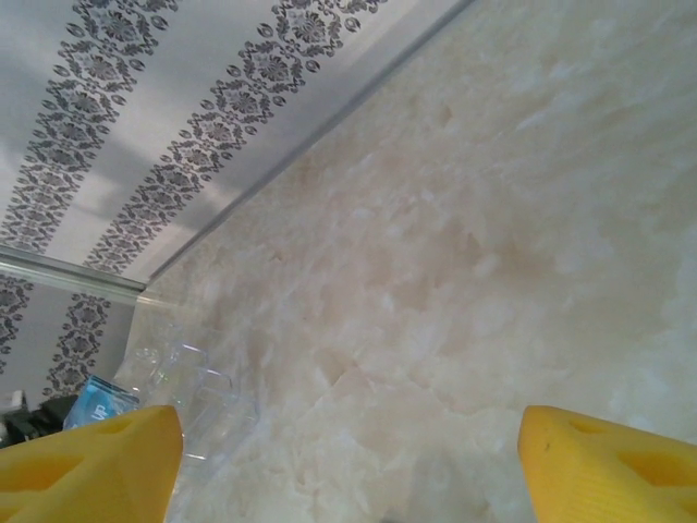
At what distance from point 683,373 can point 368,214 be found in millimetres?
237

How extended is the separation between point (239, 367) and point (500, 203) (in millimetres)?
314

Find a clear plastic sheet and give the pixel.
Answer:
[185, 381]

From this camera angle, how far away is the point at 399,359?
0.935 feet

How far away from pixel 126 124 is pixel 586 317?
1.676 feet

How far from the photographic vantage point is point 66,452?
0.231 ft

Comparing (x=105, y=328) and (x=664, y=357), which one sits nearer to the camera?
(x=664, y=357)

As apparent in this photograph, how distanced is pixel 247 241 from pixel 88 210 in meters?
0.310

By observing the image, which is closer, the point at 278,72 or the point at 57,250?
the point at 278,72

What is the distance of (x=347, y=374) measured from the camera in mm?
318

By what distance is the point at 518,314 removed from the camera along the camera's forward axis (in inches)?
9.08

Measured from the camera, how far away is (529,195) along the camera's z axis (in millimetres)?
247

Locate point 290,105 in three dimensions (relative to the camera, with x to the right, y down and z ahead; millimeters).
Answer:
(-64, -177, 471)

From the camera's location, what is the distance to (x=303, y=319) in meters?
0.384

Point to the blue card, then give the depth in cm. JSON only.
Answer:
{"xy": [100, 399], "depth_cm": 43.0}

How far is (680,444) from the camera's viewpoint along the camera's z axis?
71mm

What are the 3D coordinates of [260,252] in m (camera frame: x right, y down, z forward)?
(-0.100, -0.016, 0.487)

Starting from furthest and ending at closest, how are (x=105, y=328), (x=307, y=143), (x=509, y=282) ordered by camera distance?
(x=105, y=328), (x=307, y=143), (x=509, y=282)

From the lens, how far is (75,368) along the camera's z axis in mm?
782
